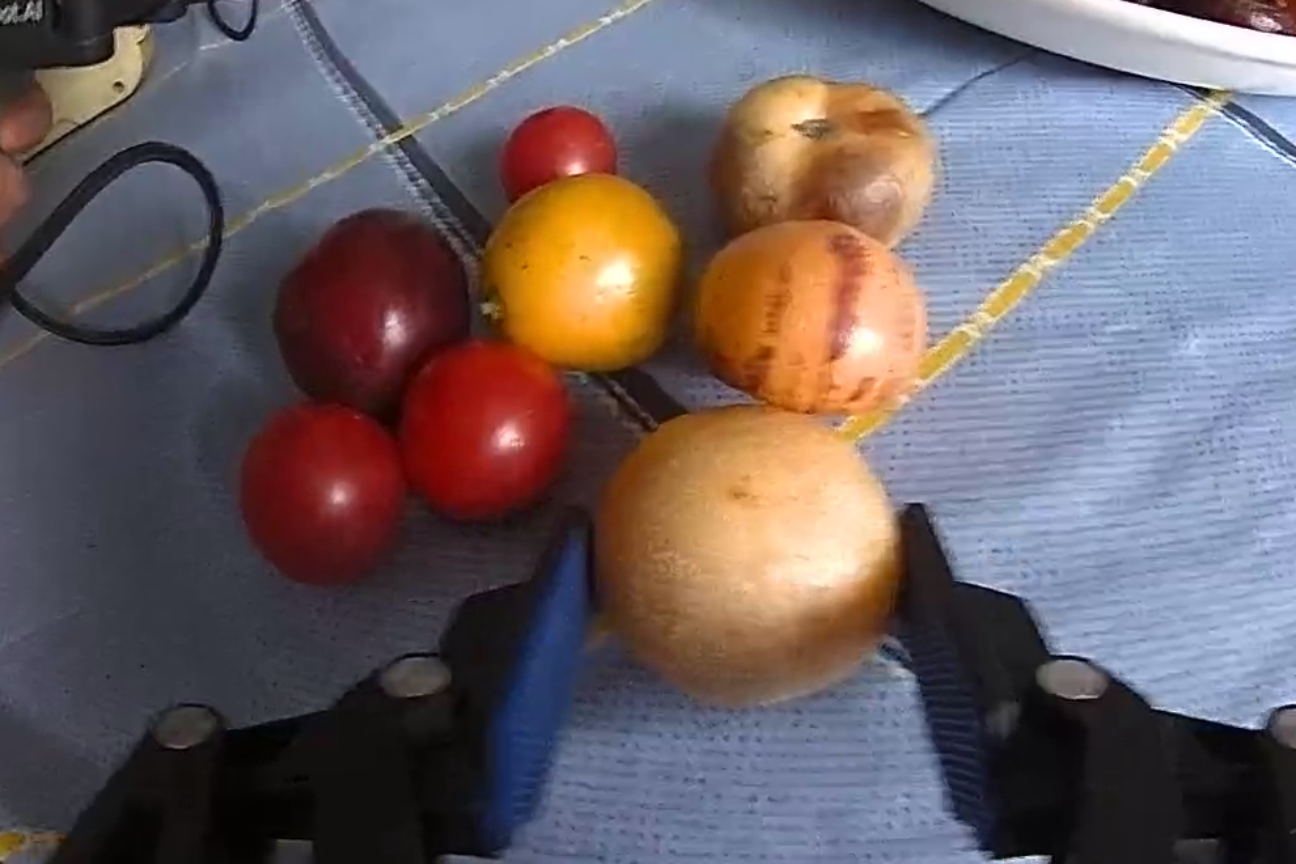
Operator: How wide is the yellow tomato at x=585, y=259, for grasping purposes?
Robot: About 4cm across.
Operator: Work out how far the yellow tomato at x=585, y=259 is from the camera's viewpoint.
Robot: I'd say 13cm.
